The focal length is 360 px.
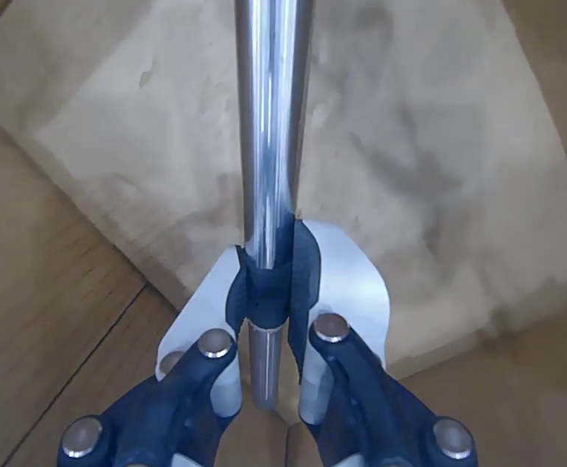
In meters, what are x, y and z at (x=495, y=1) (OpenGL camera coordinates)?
(0.089, 0.096, -0.144)

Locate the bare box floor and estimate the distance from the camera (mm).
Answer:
(414,150), 172 mm

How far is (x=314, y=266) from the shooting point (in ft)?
0.338

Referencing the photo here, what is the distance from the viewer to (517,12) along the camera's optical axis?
0.141 metres

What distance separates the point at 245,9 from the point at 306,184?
0.108 metres

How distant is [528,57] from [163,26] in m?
0.162

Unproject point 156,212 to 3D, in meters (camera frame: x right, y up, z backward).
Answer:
(-0.072, 0.009, -0.203)

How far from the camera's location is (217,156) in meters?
0.184

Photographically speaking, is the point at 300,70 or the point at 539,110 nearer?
the point at 300,70

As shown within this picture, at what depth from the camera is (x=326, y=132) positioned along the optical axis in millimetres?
172

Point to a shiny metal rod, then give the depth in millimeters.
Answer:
(272,25), 81 millimeters

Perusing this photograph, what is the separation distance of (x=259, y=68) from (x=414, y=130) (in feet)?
0.346

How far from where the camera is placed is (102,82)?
17.4 centimetres

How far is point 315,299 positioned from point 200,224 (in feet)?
0.396

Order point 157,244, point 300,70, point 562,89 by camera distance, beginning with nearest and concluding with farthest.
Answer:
point 300,70 < point 562,89 < point 157,244

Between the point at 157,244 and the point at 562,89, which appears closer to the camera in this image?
the point at 562,89

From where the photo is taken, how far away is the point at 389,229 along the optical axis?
0.189 metres

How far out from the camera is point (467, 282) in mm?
197

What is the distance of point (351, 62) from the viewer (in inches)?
6.23
